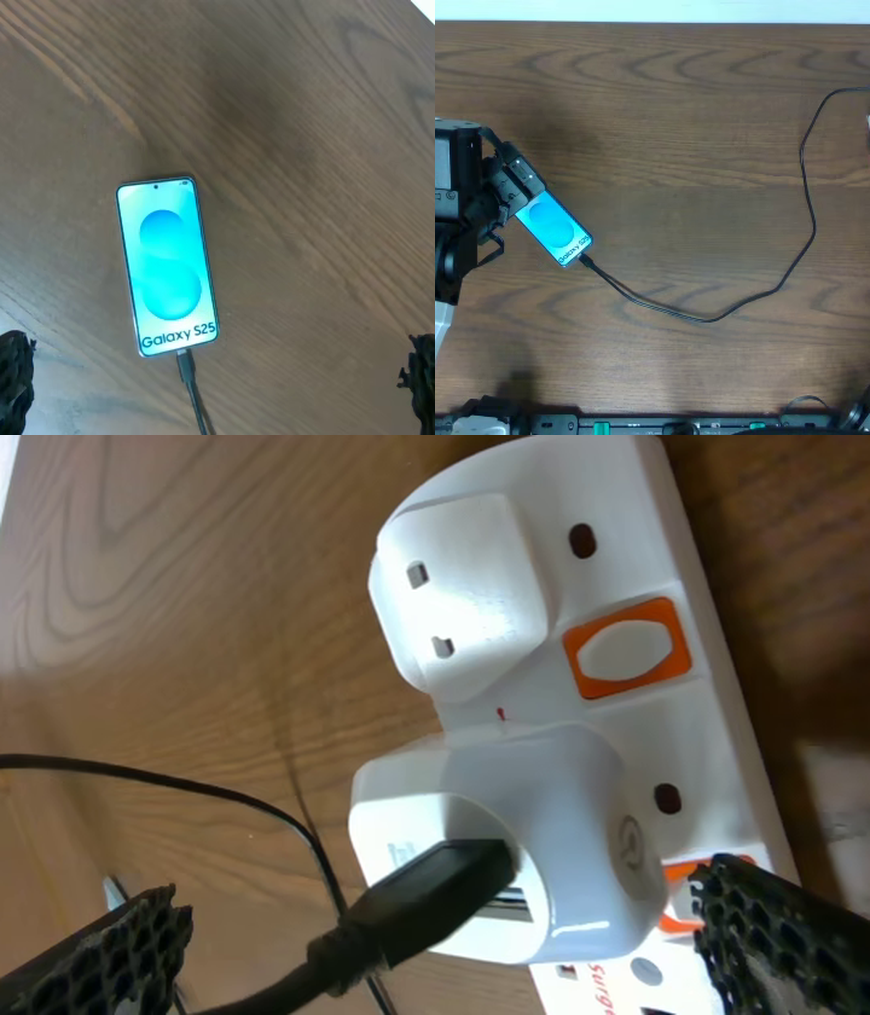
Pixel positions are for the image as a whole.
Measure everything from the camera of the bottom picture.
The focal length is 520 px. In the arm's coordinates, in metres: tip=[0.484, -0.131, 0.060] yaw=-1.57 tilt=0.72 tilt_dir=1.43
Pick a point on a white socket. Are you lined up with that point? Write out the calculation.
White socket: at (555, 645)
Where the gripper would land if lowered vertically: (587, 785)
Offset right in the picture: about 0.002 m
Offset up in the picture: about 0.043 m
Picture right, in the arm's axes = (cos(yaw), sin(yaw)) = (cos(-1.57), sin(-1.57)) = (0.001, -1.000)
Picture up, in the arm's axes = (-sin(yaw), cos(yaw)) = (1.000, 0.001)
Move = offset right * picture right + offset up * picture up = 0.002 * (0.001, -1.000) + 0.043 * (1.000, 0.001) = (0.043, -0.002) m
Goal = tip + move = (0.484, -0.131) + (0.043, -0.002) = (0.527, -0.133) m
Length of the move = sqrt(0.043^2 + (-0.002)^2) = 0.043 m
Lined up (within 0.02 m)? 0.043 >= 0.02, so no
